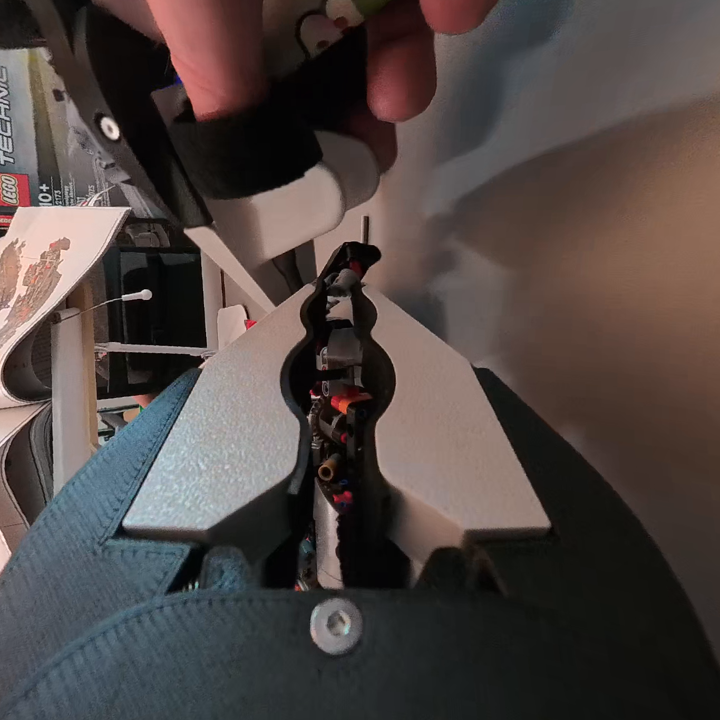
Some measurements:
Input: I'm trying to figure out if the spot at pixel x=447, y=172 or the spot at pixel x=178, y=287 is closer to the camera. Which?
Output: the spot at pixel x=447, y=172
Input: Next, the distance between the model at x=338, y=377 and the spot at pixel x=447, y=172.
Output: 9.2 centimeters
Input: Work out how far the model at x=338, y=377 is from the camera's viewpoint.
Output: 17.8 centimeters
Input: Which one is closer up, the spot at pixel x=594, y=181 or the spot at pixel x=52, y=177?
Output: the spot at pixel x=594, y=181
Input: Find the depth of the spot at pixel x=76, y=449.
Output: 38.7 centimeters
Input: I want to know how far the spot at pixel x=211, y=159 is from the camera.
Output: 10.8 centimeters
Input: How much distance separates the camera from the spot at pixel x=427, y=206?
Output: 17.2 centimeters
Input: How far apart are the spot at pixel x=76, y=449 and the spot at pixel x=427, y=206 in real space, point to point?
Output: 38.9 centimeters
